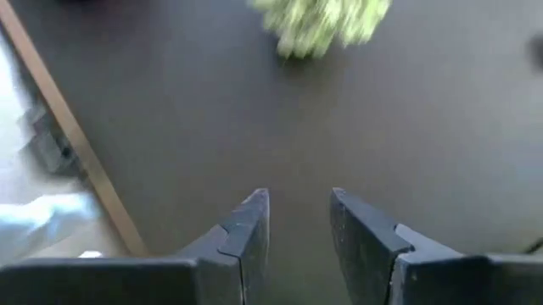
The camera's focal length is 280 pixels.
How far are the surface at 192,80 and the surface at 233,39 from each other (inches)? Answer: about 3.2 in
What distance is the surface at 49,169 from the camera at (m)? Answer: about 0.298 m
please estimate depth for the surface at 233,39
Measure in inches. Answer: about 14.8 in
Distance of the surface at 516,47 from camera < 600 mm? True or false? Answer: true
